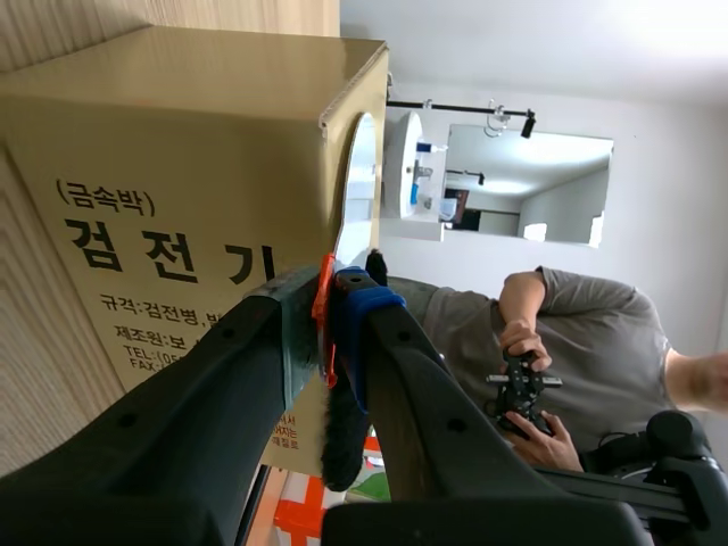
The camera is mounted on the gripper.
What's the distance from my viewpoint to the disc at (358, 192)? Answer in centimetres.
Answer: Around 14.5 centimetres.
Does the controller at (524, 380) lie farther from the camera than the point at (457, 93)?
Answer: Nope.
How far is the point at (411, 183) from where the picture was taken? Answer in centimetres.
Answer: Around 244.4 centimetres.
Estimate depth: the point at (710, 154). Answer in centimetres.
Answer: Around 227.1 centimetres.
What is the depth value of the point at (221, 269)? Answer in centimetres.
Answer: Around 14.3 centimetres.
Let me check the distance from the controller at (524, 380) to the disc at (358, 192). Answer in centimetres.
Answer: Around 72.7 centimetres.
